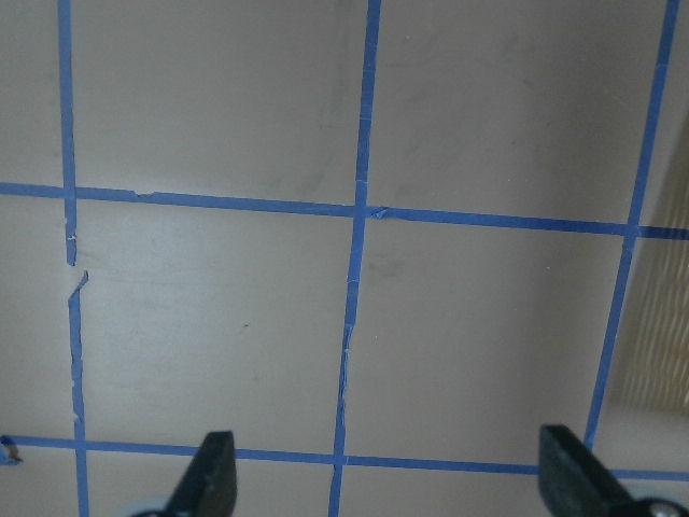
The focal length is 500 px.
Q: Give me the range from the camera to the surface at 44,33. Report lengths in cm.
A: 39.2 centimetres.
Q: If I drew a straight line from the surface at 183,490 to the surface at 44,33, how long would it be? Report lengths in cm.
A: 41.6 centimetres.
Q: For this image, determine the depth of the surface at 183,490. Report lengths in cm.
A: 11.2 centimetres.
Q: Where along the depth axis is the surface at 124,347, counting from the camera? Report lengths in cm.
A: 45.2 centimetres.
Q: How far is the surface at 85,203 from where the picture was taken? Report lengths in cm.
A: 42.3 centimetres.
